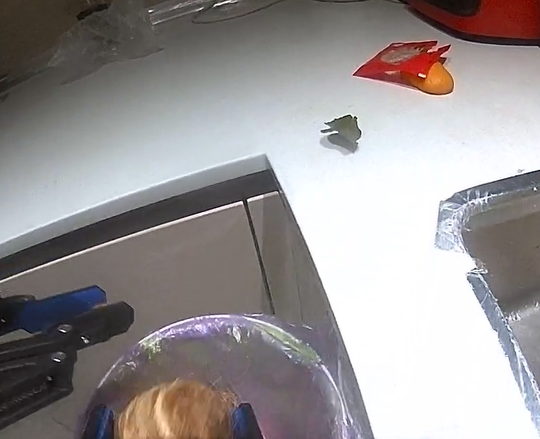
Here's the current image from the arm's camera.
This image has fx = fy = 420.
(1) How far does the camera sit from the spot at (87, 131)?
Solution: About 48.6 cm from the camera.
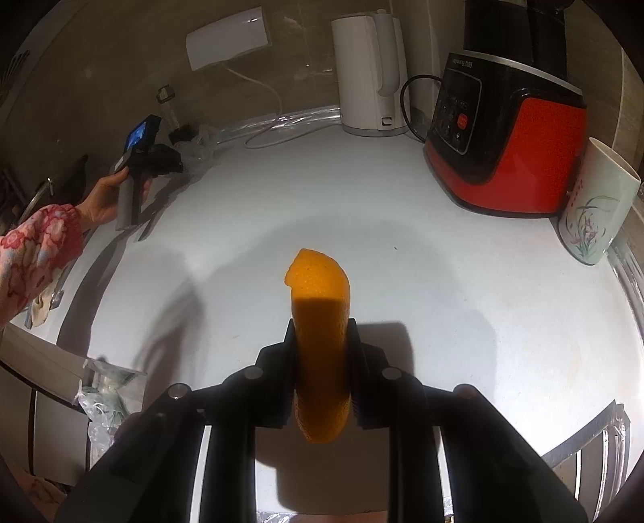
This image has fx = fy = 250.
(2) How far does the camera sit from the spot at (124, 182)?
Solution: About 30.2 cm from the camera.
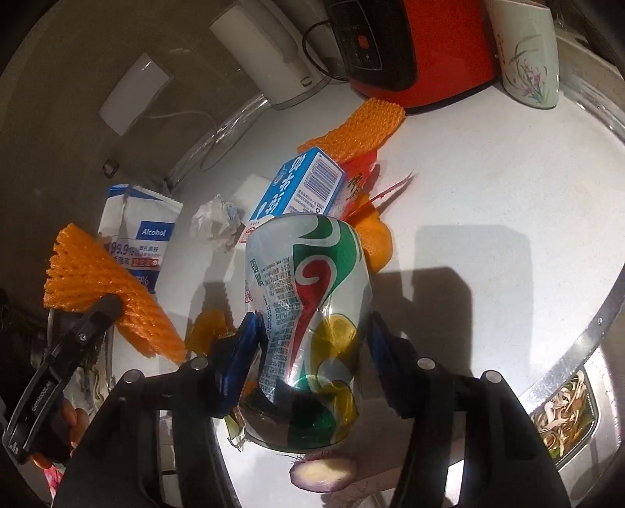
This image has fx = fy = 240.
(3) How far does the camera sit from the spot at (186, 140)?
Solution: About 51.5 cm from the camera.
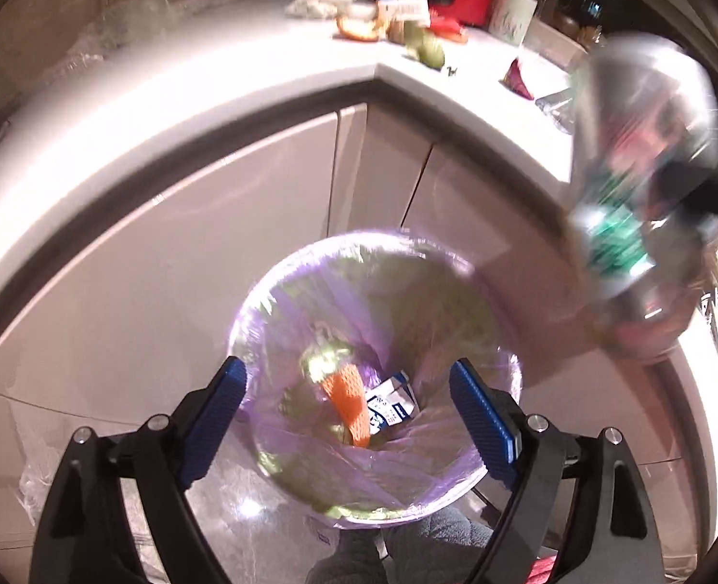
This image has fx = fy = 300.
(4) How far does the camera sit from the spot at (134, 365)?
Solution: About 26.4 cm from the camera.
